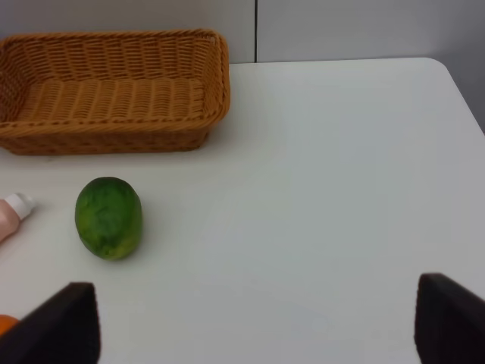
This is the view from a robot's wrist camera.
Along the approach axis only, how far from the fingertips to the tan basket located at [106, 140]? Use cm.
About 39.8cm
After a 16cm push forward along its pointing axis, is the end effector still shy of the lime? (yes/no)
Yes
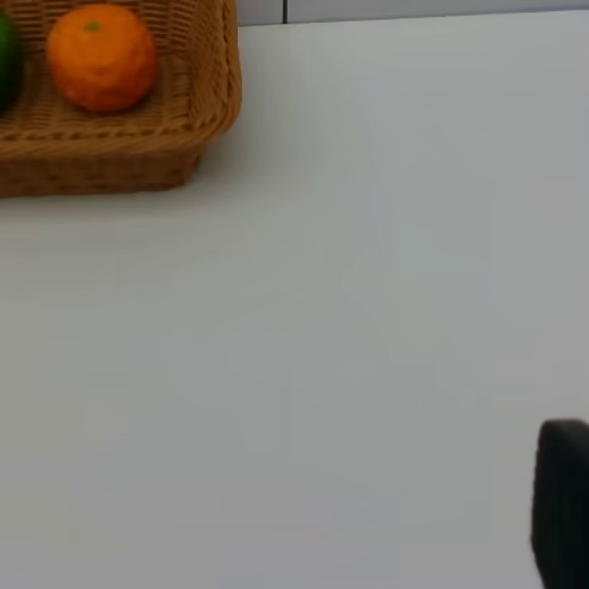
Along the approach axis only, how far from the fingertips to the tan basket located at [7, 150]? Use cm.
About 37.2cm
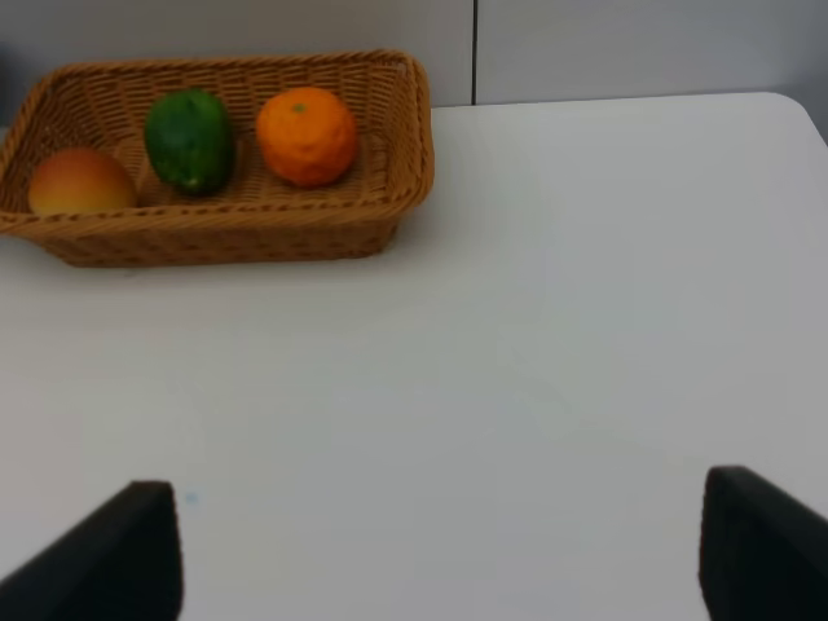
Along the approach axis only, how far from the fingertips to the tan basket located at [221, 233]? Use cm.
About 39.1cm
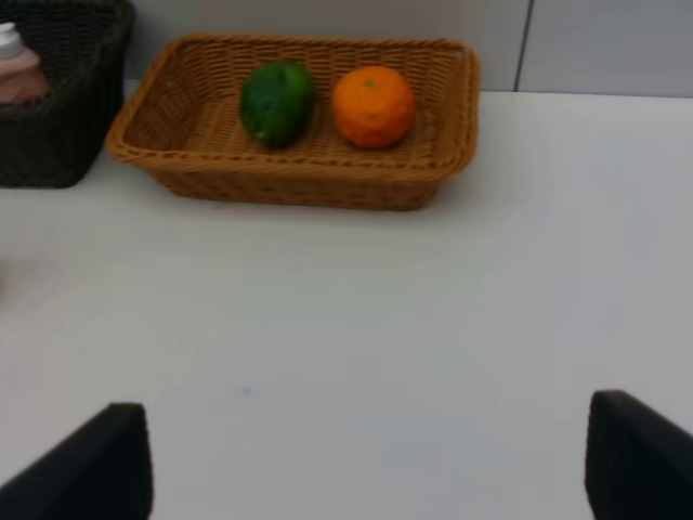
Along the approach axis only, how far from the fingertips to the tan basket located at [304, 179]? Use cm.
About 40.8cm
